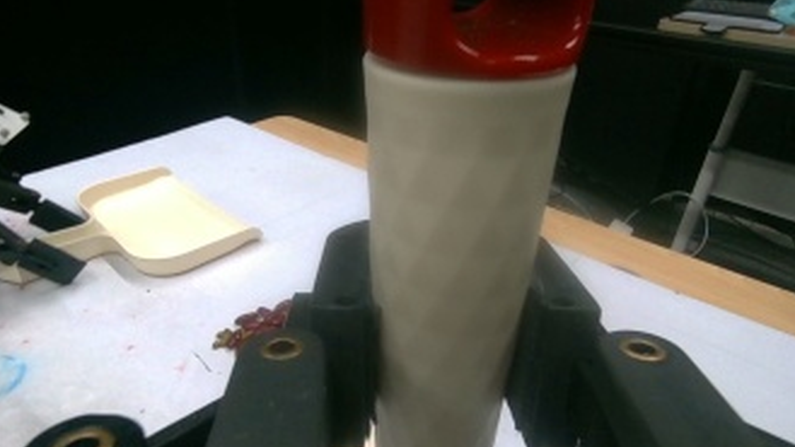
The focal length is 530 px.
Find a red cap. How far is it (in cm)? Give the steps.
Position in the image: (515, 39)
Edge pixels: (366, 19), (588, 19)
Span in the image = 588 − 366 = 222 px
Actual span ≈ 2.5 cm
Distance = focal length × actual span ÷ span in the image = 530 × 2.5 ÷ 222 = 6.0 cm
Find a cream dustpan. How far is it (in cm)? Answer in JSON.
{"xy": [155, 223], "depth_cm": 48.1}
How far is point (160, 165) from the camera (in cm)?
58.7
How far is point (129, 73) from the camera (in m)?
1.153
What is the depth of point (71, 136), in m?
1.094
